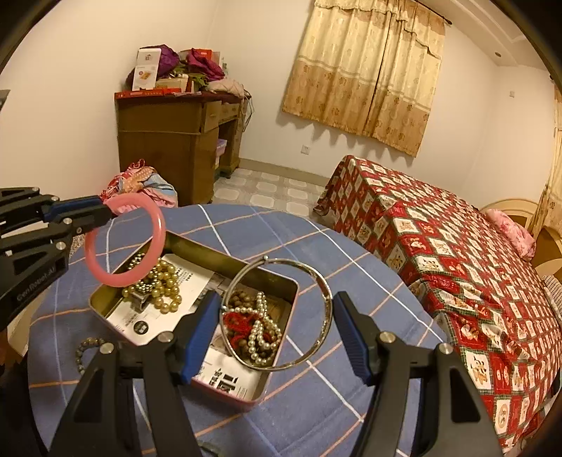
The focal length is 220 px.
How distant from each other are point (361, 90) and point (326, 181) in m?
1.077

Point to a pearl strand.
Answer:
(260, 330)

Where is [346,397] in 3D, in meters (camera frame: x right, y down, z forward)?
(0.080, 0.174, 0.181)

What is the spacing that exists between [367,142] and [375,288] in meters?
2.138

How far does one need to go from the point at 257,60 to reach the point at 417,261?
2162mm

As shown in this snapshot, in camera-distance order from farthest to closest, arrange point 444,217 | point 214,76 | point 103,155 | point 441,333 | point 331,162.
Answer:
point 331,162 > point 214,76 > point 103,155 > point 444,217 > point 441,333

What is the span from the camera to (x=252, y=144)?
2.122m

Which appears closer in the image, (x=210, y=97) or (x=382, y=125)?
(x=210, y=97)

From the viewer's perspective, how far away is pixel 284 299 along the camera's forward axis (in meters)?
0.272

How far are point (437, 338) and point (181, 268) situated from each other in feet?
1.334

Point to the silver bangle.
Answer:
(278, 313)

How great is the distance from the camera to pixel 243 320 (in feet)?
0.697

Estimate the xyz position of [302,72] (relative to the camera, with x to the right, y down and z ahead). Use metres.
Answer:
(0.262, -1.567, 1.556)

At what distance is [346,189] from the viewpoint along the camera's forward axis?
3.834ft

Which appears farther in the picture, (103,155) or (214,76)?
(214,76)

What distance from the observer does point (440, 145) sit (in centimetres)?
176.0

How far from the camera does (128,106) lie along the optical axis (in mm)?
846

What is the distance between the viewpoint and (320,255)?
0.362 m

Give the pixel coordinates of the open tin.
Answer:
[170,323]

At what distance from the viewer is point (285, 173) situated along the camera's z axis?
2269mm
